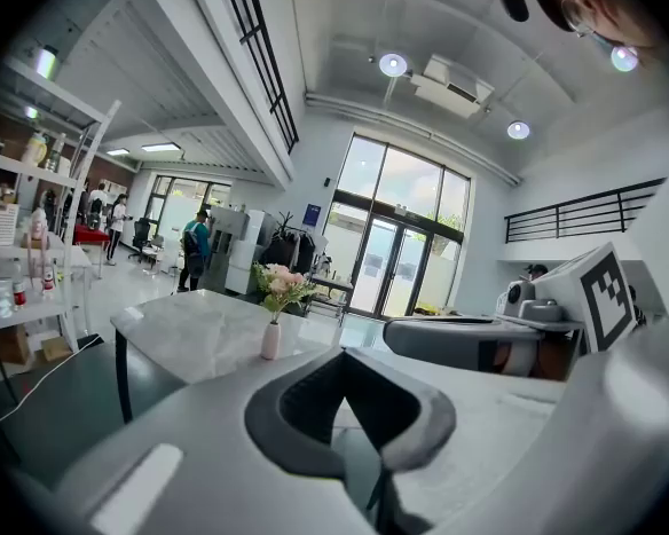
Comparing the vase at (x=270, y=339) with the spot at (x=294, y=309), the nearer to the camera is the vase at (x=270, y=339).
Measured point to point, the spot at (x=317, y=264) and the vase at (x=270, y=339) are 2.84 meters apart.
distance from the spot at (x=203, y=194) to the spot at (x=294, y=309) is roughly 3.87 meters
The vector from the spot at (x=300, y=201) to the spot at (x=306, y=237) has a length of 0.92 meters.
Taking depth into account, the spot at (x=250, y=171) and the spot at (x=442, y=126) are 4.85 meters apart.
